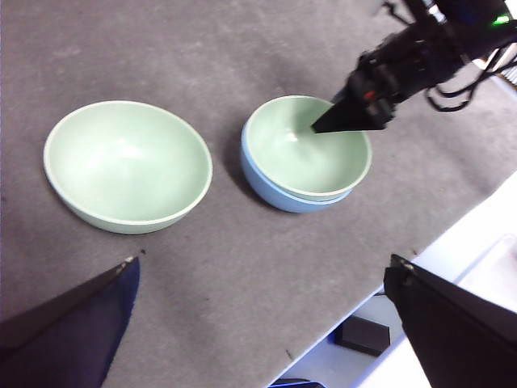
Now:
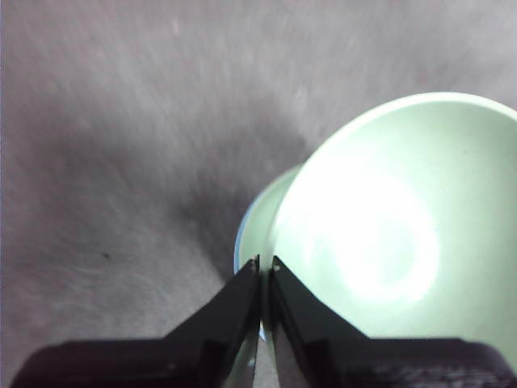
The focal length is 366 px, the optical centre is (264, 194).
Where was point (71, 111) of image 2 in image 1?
[133, 75]
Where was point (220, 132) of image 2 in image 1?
[227, 100]
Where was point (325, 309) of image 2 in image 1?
on the gripper
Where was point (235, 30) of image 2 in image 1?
[236, 51]
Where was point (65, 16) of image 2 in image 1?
[129, 28]
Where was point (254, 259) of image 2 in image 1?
on the gripper
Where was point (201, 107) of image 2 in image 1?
[215, 86]
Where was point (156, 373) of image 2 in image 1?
on the gripper
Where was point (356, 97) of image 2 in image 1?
[318, 96]
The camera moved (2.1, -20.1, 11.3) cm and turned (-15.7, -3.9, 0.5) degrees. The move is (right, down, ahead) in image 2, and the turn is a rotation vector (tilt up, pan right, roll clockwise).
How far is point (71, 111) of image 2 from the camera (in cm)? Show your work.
Match in image 1: (133, 75)
Lens distortion: small
With the camera's turn undone = (133, 75) rotated by (15.7, 3.9, -0.5) degrees = (143, -44)
Shift in y = -44 − 111 = -155 px
Pixels from centre = -44 − 194 = -238 px
Depth = (focal length × move down − pixels from centre × move ahead) / shift = (366 × (-20.1) − (-238) × 11.3) / (-155) = (-7356.6 − (-2689.4)) / (-155) = -4667.2 / (-155) = 30.1 cm
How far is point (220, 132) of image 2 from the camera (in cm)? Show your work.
Match in image 1: (227, 100)
Lens distortion: small
With the camera's turn undone = (227, 100) rotated by (15.7, 3.9, -0.5) degrees = (248, -17)
Shift in y = -17 − 132 = -149 px
Pixels from centre = -17 − 194 = -211 px
Depth = (focal length × move down − pixels from centre × move ahead) / shift = (366 × (-20.1) − (-211) × 11.3) / (-149) = (-7356.6 − (-2384.3)) / (-149) = -4972.3 / (-149) = 33.4 cm
